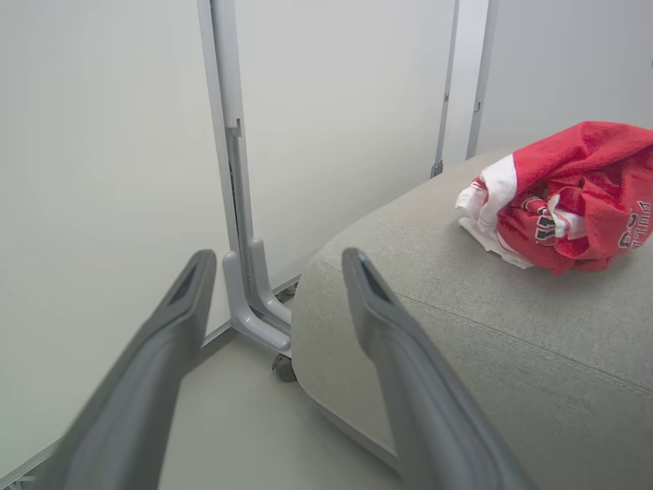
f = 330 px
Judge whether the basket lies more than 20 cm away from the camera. no basket visible
Point to the clothing. (582, 193)
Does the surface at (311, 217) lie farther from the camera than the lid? no lid in this image
